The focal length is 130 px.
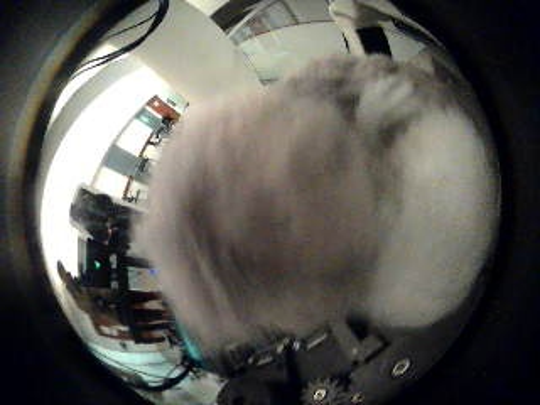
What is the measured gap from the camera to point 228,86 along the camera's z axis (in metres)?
0.70
